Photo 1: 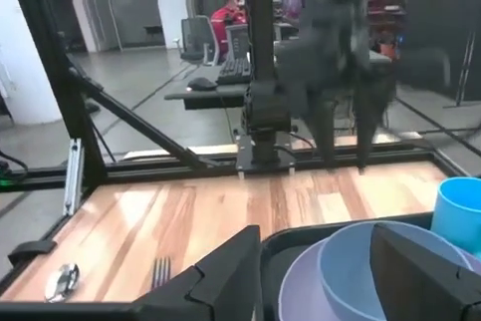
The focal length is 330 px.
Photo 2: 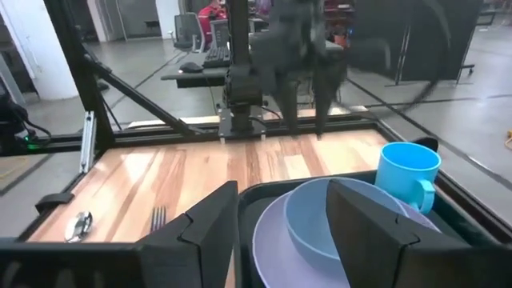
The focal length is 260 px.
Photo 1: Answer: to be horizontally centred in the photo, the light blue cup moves left.
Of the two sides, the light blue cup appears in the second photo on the right.
